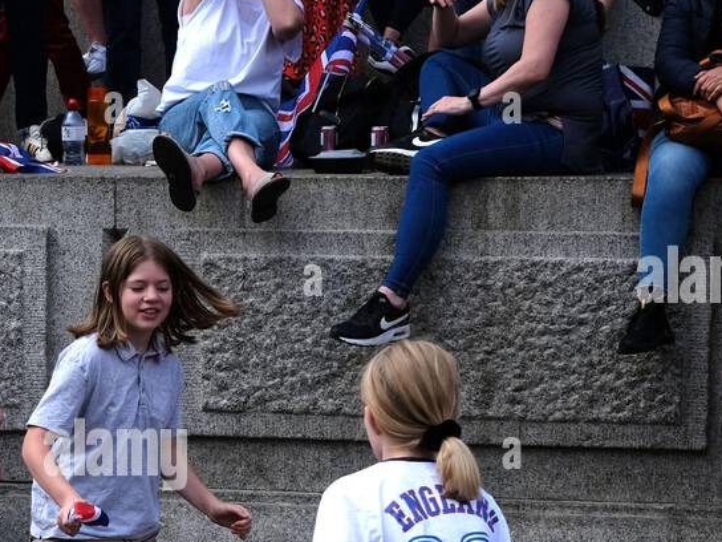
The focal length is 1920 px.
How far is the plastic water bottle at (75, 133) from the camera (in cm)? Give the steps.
Edge pixels: (73, 108), (73, 165)
Physical span ≈ 25.6 cm
Span in pixels = 165 - 108 = 57 px
Distance = focal length · physical span / span in pixels = 1920 · 25.6 / 57 = 862.3 cm
